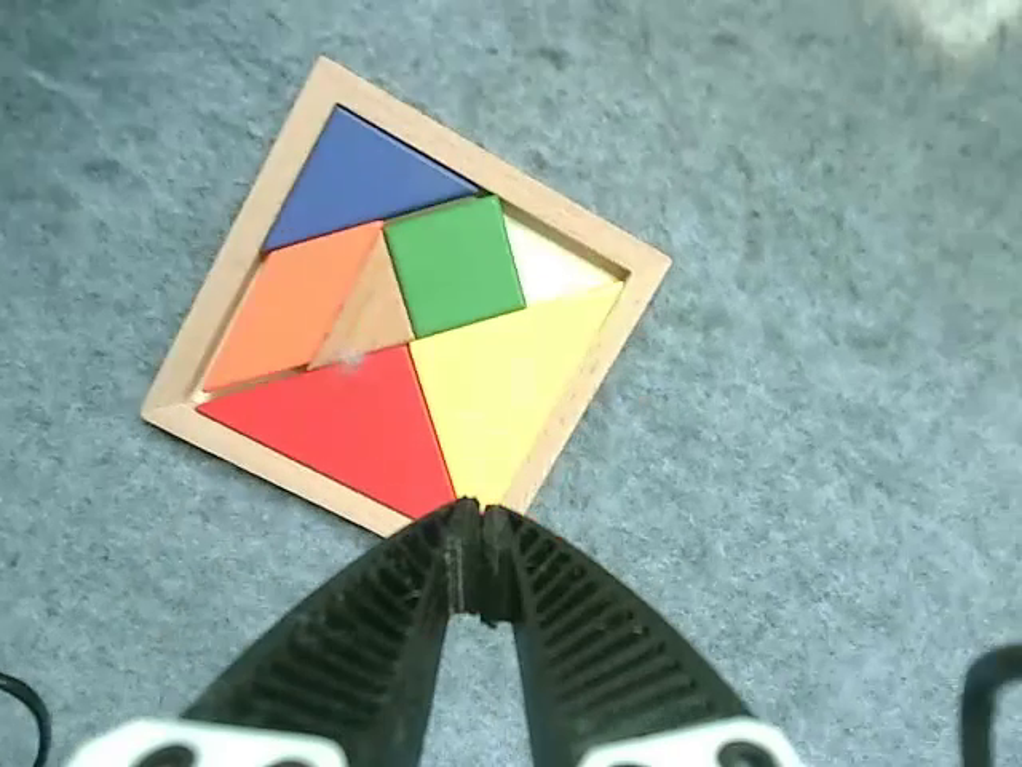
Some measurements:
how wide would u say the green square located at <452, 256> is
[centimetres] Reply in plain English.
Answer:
The real width of the green square located at <452, 256> is roughly 3.5 centimetres.
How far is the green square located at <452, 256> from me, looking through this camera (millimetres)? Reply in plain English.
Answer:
Relative to the camera, the green square located at <452, 256> sits at a depth of 218 millimetres.
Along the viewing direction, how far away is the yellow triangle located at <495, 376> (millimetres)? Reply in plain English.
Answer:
Seen from the camera, the yellow triangle located at <495, 376> lies at a depth of 225 millimetres.
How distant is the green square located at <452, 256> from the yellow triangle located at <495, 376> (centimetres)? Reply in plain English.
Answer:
The yellow triangle located at <495, 376> and the green square located at <452, 256> sit about 3.9 centimetres from each other.
